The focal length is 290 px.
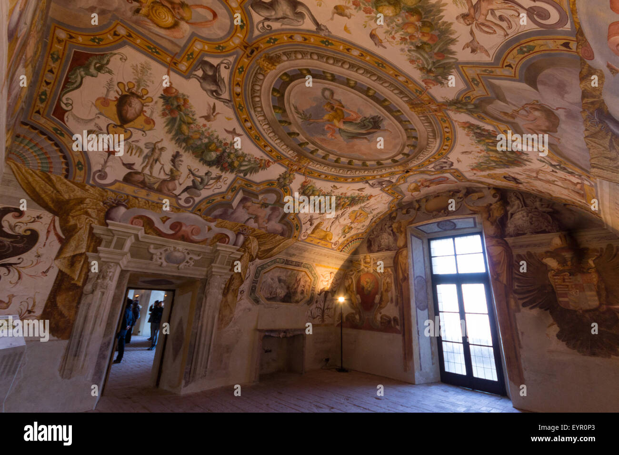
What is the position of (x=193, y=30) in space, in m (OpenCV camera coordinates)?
(-1.43, -2.42, 3.54)

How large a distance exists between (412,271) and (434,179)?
2975 mm

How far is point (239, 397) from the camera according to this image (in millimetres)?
6344

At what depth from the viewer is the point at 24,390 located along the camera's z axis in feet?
15.0

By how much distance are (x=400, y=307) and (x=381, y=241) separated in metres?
2.21

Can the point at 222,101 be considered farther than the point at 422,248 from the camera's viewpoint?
No

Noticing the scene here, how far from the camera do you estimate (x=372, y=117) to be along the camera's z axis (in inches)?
197

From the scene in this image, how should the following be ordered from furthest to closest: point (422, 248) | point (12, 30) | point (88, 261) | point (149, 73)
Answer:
point (422, 248), point (88, 261), point (149, 73), point (12, 30)

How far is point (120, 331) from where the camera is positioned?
8789 mm

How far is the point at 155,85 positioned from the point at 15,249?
3.42m

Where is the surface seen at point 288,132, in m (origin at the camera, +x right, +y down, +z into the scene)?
(-0.40, -1.79, 5.39)

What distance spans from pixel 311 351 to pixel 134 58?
8757 millimetres

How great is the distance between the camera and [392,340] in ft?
28.6

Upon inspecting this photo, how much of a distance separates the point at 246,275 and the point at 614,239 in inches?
321

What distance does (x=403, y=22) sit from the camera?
10.3 ft

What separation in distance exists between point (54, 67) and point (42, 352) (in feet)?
14.6

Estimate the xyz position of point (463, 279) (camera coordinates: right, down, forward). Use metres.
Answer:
(4.57, 1.53, 8.55)

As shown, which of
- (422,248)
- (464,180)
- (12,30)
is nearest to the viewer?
(12,30)

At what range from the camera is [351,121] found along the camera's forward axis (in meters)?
5.16

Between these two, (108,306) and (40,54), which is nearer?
(40,54)

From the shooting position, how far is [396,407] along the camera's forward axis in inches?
236

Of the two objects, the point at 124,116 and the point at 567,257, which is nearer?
the point at 124,116

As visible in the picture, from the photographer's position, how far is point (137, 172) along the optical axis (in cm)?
524
